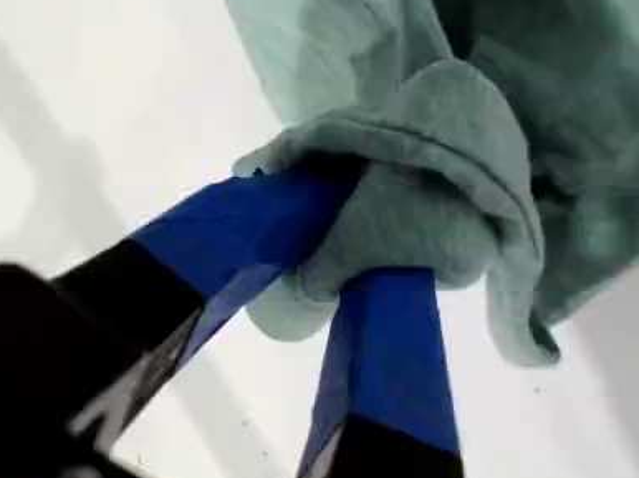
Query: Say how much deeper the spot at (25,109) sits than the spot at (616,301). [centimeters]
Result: 11.2 centimetres.
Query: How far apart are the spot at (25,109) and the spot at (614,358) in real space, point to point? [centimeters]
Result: 24.1 centimetres.
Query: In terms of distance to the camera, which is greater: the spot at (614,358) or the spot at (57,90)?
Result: The spot at (57,90).
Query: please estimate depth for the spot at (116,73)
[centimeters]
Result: 29.4 centimetres.
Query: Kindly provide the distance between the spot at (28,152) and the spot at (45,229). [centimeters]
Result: 3.4 centimetres.
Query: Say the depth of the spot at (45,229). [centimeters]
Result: 35.6 centimetres.
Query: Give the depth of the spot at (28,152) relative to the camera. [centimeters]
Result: 34.1 centimetres.
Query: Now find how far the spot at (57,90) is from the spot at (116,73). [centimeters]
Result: 3.5 centimetres.
